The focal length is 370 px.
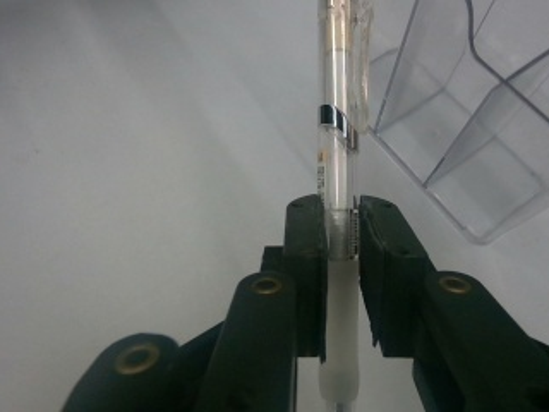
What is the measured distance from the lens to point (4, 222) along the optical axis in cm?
19.9

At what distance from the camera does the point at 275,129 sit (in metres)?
0.214

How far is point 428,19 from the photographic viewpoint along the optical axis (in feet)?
0.796

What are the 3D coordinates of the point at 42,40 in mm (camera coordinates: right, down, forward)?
(-146, -104, 246)

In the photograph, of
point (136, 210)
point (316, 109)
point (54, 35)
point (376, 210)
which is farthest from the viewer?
point (54, 35)

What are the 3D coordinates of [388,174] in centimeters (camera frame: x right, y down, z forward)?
(6.3, -1.7, 19.9)

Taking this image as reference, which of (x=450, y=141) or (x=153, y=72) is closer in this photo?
(x=450, y=141)

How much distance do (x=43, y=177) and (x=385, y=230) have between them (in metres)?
0.195

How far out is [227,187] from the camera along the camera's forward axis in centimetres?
20.1

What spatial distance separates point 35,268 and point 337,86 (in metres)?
0.175

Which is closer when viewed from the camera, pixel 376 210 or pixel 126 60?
pixel 376 210

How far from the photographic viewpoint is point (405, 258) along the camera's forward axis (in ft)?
0.239

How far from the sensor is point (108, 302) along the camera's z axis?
0.181 metres

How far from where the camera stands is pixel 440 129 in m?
0.209

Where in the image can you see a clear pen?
[337, 155]

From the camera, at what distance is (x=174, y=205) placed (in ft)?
0.652

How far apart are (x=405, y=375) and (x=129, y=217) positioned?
0.154m

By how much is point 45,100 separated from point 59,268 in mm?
104
